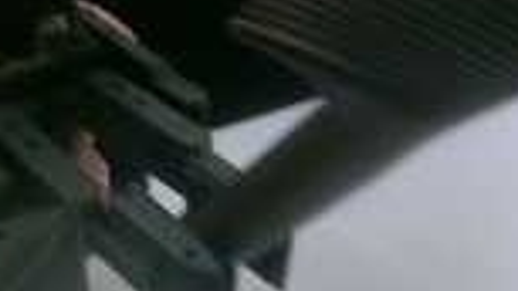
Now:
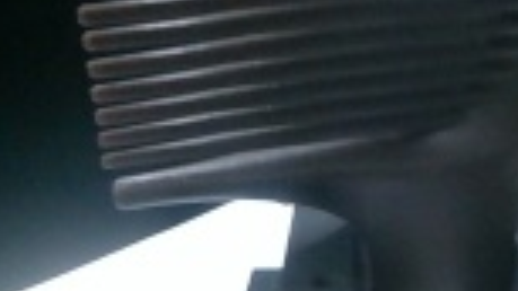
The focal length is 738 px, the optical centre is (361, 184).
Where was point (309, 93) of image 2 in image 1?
moved
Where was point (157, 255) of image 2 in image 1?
hidden
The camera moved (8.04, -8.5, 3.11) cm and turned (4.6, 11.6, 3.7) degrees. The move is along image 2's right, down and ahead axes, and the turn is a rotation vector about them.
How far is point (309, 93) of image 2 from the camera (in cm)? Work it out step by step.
Same point in image 1: it moved, so can't triangulate
Depth ≈ 7.3 cm
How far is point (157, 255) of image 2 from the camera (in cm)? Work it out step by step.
Same point in image 1: hidden, so can't triangulate
Depth ≈ 54.6 cm
